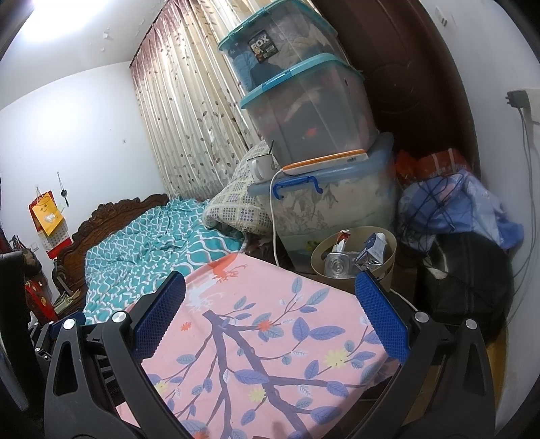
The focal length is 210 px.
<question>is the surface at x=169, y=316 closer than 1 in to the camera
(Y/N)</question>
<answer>N.</answer>
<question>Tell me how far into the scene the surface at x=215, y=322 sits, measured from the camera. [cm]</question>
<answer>~39.0 cm.</answer>
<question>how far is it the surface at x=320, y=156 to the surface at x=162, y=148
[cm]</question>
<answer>~226.6 cm.</answer>
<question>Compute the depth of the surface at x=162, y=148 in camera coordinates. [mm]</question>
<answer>~2199 mm.</answer>
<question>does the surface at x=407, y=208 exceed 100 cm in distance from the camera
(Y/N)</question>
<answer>N.</answer>
